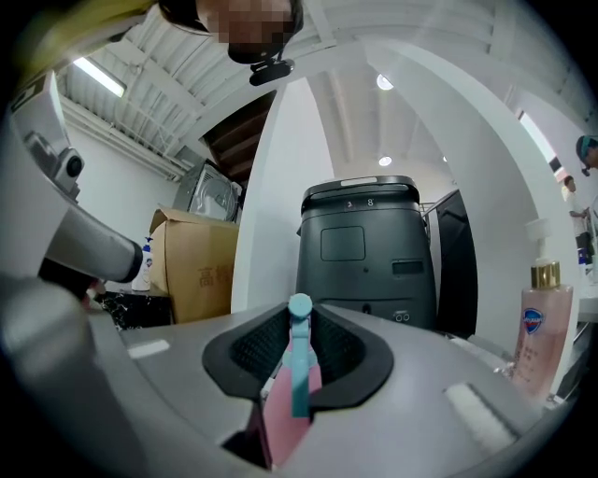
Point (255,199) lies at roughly fifty-nine centimetres from the camera.
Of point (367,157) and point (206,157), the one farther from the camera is point (367,157).
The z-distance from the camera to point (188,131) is one hundred thirty-three centimetres.
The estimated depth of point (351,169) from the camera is five hundred twenty-five centimetres.
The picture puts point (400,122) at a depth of three hundred twenty centimetres.
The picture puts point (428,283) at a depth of thirty-six centimetres.
